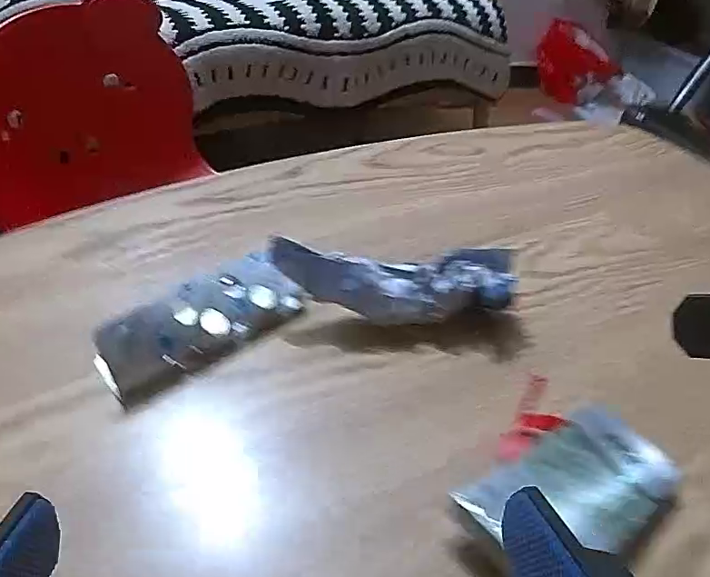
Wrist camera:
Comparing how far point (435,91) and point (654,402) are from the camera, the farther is point (435,91).
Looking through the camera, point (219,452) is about two hundred twenty millimetres away.
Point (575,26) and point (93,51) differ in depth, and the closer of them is point (93,51).
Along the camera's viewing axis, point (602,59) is two thousand one hundred fifteen millimetres out.
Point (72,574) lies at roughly one hundred sixty-six millimetres from the camera.
